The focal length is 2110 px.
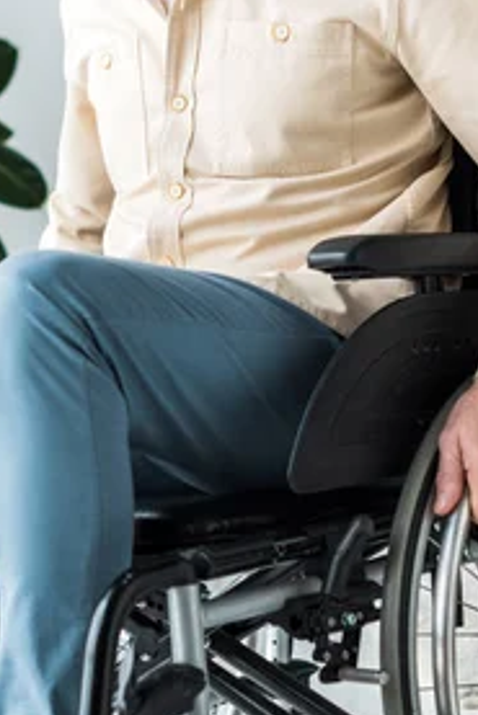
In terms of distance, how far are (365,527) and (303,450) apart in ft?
0.39

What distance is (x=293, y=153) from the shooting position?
1757 millimetres

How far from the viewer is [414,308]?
5.25ft

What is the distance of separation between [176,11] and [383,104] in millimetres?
197

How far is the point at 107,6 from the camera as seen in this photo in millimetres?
1893

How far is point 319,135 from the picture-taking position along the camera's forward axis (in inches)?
69.1

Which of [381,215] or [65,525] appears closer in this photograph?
[65,525]

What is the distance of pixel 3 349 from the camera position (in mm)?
1447

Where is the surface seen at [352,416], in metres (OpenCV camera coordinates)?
(0.08, 0.04, 1.57)

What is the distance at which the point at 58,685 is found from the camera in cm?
139

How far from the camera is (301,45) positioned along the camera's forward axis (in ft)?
5.71

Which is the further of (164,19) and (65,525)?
(164,19)

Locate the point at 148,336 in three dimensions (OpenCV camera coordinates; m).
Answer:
(-0.06, -0.01, 1.51)

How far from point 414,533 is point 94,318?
29cm

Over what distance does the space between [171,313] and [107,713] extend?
32 cm

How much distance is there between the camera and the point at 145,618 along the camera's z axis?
1693 mm

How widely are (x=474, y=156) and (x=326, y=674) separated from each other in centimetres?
43

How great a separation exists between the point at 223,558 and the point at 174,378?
5.3 inches

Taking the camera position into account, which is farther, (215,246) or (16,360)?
(215,246)

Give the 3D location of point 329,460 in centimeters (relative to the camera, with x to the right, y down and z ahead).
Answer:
(7, 8, 155)

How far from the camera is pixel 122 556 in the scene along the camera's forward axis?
1.44 m
